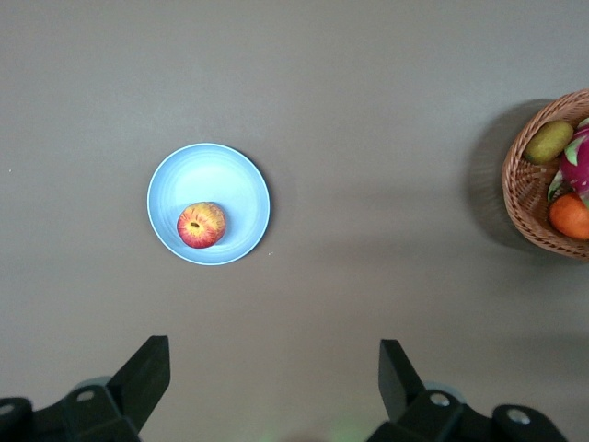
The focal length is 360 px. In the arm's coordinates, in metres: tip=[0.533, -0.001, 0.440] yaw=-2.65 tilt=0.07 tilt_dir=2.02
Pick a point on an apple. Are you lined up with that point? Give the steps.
Apple: pixel (201, 221)
Spot straight below the gripper: (292, 221)
Gap right in the picture: about -0.137 m
Gap up in the picture: about 0.012 m
Picture right, in the arm's axes = (cos(yaw), sin(yaw)) = (cos(-2.65), sin(-2.65)) = (-0.882, -0.472)
Picture up, in the arm's axes = (-sin(yaw), cos(yaw)) = (0.472, -0.882)
Move = gap right * picture right + gap up * picture up = -0.137 * (-0.882, -0.472) + 0.012 * (0.472, -0.882) = (0.126, 0.054) m
Target = tip + move = (0.533, -0.001) + (0.126, 0.054) = (0.659, 0.053) m
Length of the move = sqrt(0.126^2 + 0.054^2) = 0.137 m
Lined up (within 0.02 m)? 0.137 >= 0.02, so no
